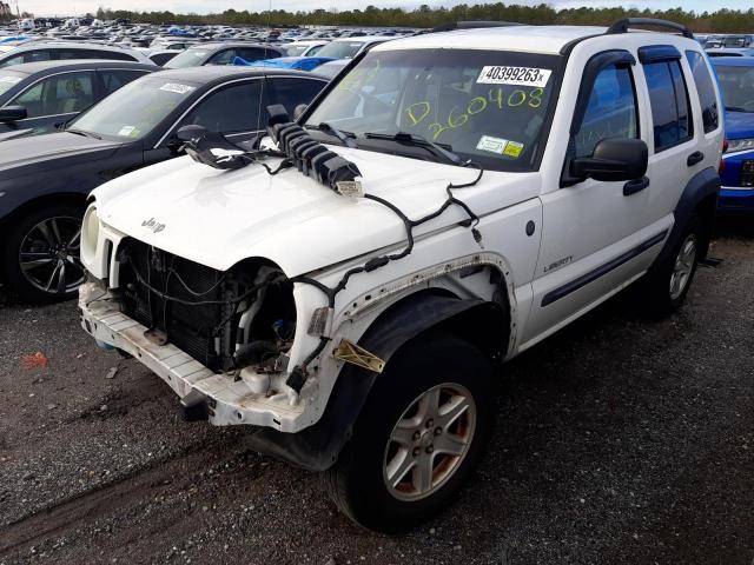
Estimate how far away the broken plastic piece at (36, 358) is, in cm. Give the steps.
Edge pixels: (22, 360), (48, 359)
Actual size ≈ 16.3 cm
Apparent size = sqrt((48 - 22)^2 + (360 - 359)^2) = 26 px
Focal length ≈ 650 px
Depth = focal length * actual size / apparent size = 650 * 16.3 / 26 = 407.5 cm
